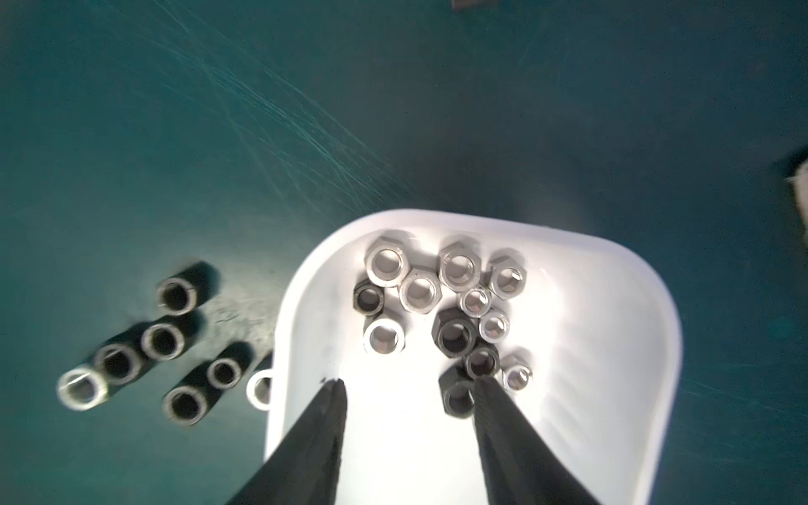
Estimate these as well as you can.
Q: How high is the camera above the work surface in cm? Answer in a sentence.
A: The lens's height over the work surface is 16.8 cm.
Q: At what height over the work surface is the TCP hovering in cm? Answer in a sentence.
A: To bring its tips level with the work surface, the hand must descend 8.1 cm.
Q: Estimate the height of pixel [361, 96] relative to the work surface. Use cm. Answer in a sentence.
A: Measured up from the work surface, pixel [361, 96] is at 0.0 cm.
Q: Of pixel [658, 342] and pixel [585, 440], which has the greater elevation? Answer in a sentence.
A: The one that's higher is pixel [658, 342].
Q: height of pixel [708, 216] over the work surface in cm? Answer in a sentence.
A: Relative to the work surface, the height of pixel [708, 216] is 0.0 cm.
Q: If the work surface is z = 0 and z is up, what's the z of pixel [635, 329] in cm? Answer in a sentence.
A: Relative to the work surface, the height of pixel [635, 329] is 4.4 cm.
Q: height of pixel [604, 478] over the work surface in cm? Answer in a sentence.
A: Pixel [604, 478] is 4.5 cm above the work surface.
